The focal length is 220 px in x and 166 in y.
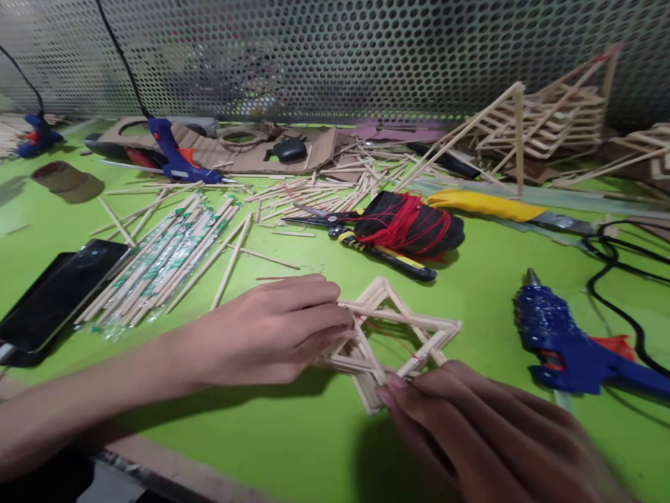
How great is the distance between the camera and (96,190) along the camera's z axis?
30.8 centimetres

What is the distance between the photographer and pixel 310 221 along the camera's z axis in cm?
27.9

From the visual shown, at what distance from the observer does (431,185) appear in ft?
1.076

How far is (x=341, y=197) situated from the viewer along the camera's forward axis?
31.4 cm

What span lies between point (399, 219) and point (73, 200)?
0.500m

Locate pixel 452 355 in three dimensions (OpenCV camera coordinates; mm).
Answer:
(99, 120, 212)

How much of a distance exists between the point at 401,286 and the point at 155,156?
0.437 metres

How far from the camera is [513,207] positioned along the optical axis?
0.931 ft

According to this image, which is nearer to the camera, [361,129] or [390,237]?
[390,237]

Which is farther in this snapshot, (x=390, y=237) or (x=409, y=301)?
(x=409, y=301)

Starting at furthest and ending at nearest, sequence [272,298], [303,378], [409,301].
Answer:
[409,301], [303,378], [272,298]

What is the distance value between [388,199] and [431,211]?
0.042 meters

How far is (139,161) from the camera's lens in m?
0.305

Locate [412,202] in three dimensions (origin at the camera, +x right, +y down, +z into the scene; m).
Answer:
(0.067, -0.058, 0.209)

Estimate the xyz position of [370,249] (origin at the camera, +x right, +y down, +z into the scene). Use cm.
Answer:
(3.7, -0.2, 25.3)

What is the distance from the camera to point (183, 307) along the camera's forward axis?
0.218 m

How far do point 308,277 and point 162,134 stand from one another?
34.1cm

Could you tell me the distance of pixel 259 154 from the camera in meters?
0.359

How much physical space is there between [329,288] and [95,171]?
0.547m

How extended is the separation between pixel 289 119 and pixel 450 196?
347 millimetres

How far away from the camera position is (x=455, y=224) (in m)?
0.228

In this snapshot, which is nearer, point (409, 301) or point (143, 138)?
point (409, 301)

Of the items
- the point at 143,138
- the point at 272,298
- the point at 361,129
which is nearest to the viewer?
the point at 272,298
